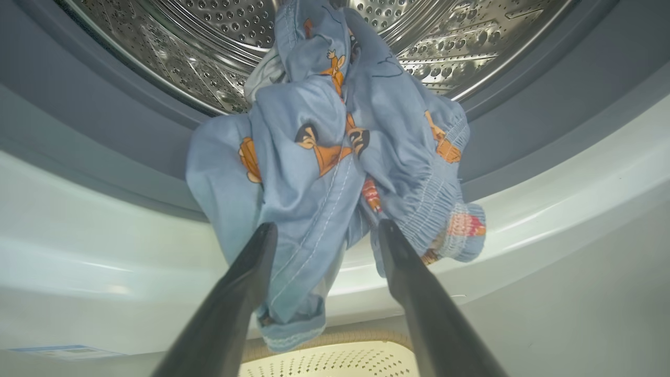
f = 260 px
estimated depth of the clothes at [324, 157]	125 mm.
point [556, 23] depth beyond the grey seal at [78, 120]	71 mm.
sensor-to-point [529, 58] distance	176 mm.
viewer distance to point [615, 59]	123 mm.
point [495, 39] distance from lens	308 mm.
